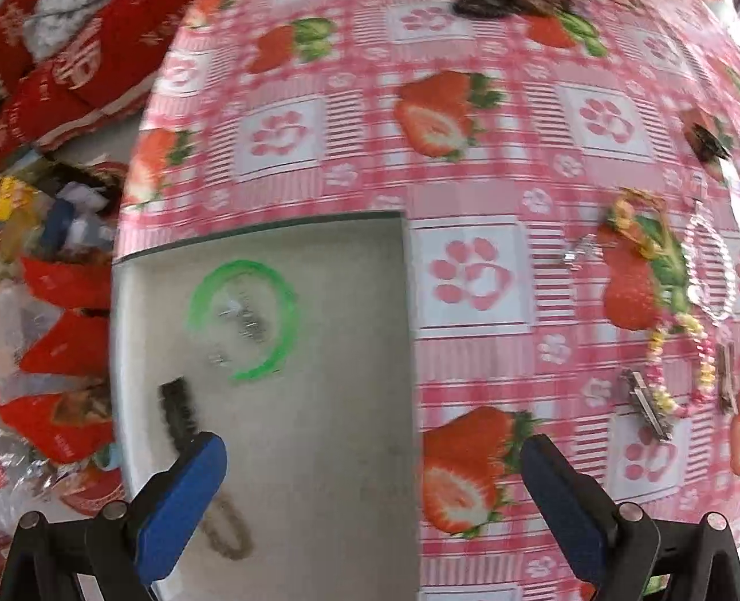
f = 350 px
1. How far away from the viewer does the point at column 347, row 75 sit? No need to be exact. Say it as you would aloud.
Twenty-five centimetres.
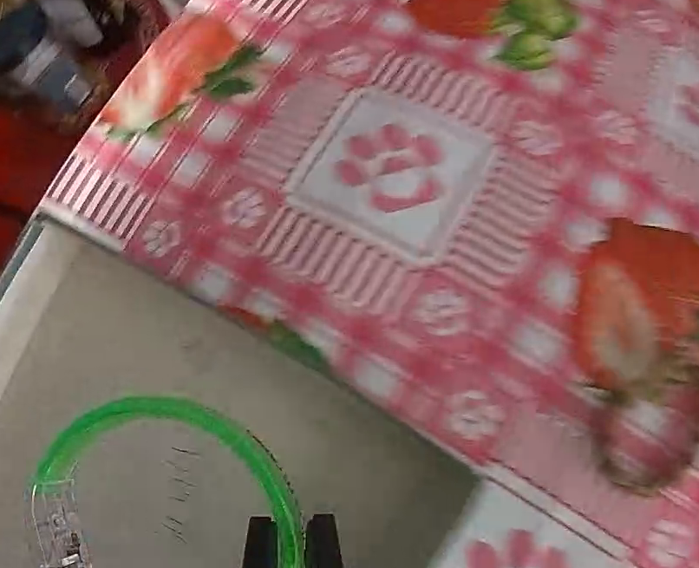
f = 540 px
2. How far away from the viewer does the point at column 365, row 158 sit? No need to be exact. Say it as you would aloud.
Twenty-three centimetres.
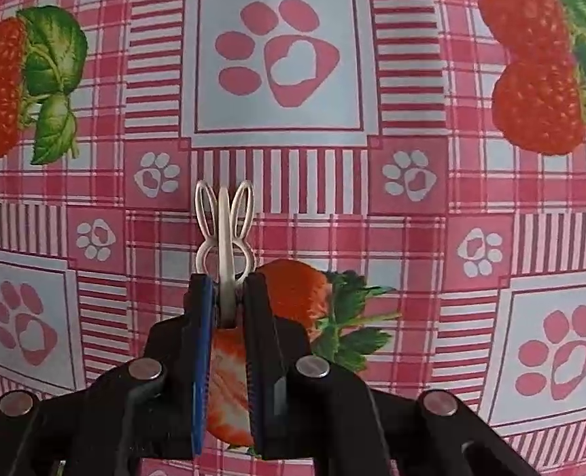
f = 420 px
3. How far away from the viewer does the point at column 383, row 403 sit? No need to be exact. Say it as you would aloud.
Eight centimetres.
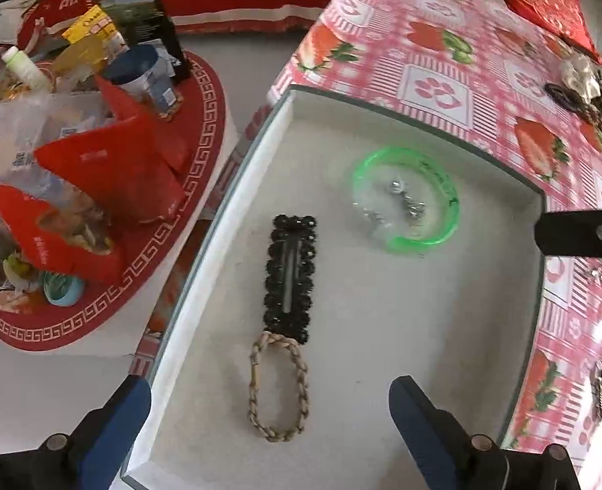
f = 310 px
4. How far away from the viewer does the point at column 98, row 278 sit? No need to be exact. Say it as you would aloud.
Thirty-six centimetres.
